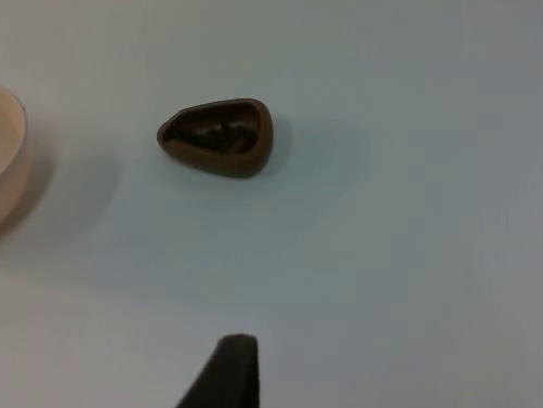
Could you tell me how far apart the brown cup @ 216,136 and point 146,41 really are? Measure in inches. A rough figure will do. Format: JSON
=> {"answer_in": 7}
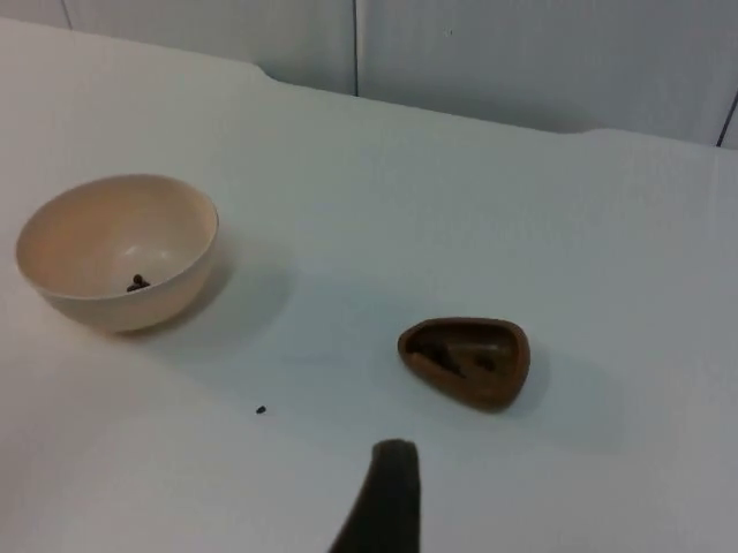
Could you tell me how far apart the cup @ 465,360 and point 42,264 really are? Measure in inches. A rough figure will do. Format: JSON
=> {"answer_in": 13}
